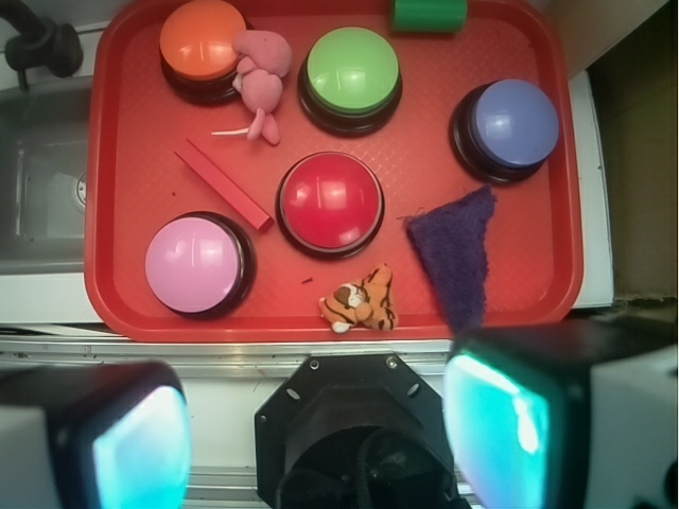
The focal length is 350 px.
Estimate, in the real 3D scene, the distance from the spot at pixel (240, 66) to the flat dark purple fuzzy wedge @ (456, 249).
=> 226mm
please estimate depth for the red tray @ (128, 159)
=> 300mm
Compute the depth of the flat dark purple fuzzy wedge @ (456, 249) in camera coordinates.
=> 279mm
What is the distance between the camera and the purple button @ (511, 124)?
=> 265mm
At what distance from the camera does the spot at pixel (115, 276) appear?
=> 297mm
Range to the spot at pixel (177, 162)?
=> 299mm
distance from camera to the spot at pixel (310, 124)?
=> 300mm
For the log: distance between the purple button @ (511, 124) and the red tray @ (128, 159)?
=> 321mm
